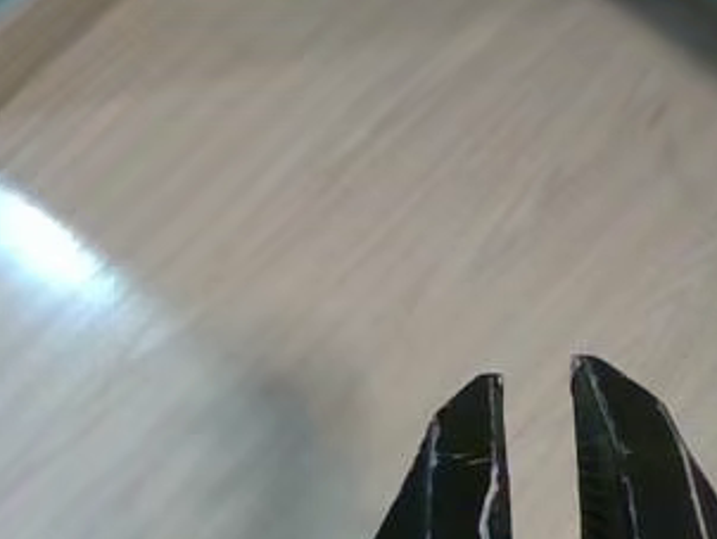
(1) Please report the distance between the lens and the spot at pixel column 592, row 376.
Options: 2.3 centimeters | 4.8 centimeters | 10.0 centimeters
Solution: 10.0 centimeters
(2) The pale wood floor near column 290, row 295 is less than 100 centimeters from camera, true?
Options: Yes | No
Solution: Yes
(3) Tell me if the spot at pixel column 148, row 340 is nearer to the camera than 200 centimeters.
Options: Yes | No
Solution: Yes
(4) If I drew a straight line from the spot at pixel column 314, row 43 to the pale wood floor near column 290, row 295, how long would it be?
Options: 106.8 centimeters | 50.7 centimeters | 24.0 centimeters
Solution: 24.0 centimeters
(5) Less than 110 centimeters from the camera: is that where the spot at pixel column 162, row 506 is?
Options: No | Yes
Solution: Yes
(6) Next: the spot at pixel column 701, row 535 or the spot at pixel column 181, row 70, which is closer to the camera?
Options: the spot at pixel column 701, row 535 | the spot at pixel column 181, row 70
Solution: the spot at pixel column 701, row 535
(7) What depth would a depth sensor at the camera report for the spot at pixel column 314, row 43?
Options: 86.6 centimeters | 42.5 centimeters | 20.8 centimeters
Solution: 86.6 centimeters
(8) How far is the spot at pixel column 148, row 340 to the spot at pixel column 597, row 464?
Options: 71.3 centimeters | 28.2 centimeters | 44.8 centimeters | 113.4 centimeters
Solution: 71.3 centimeters
